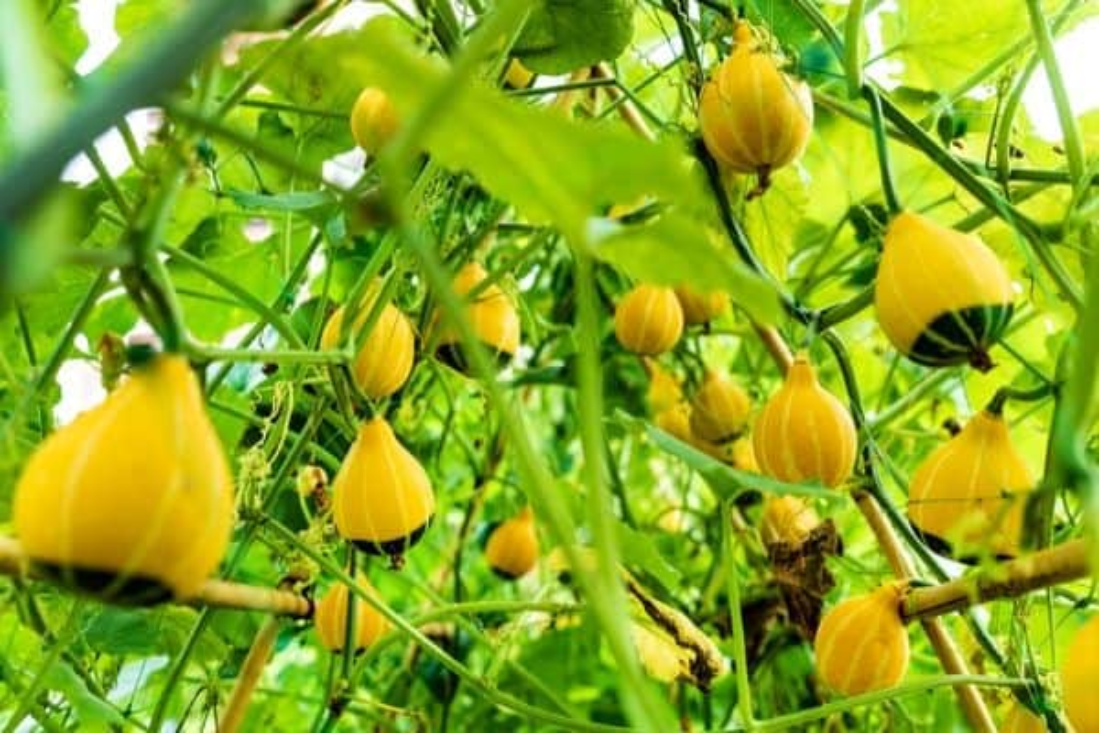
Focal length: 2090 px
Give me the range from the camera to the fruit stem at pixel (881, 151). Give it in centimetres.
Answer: 131.3 centimetres
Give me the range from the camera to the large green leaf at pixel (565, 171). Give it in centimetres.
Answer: 86.9 centimetres
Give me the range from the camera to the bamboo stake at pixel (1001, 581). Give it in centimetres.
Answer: 114.5 centimetres
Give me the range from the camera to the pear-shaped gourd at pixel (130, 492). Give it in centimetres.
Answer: 85.7 centimetres
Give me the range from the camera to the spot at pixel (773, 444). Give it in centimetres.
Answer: 137.7 centimetres
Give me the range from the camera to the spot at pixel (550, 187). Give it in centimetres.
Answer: 87.1 centimetres
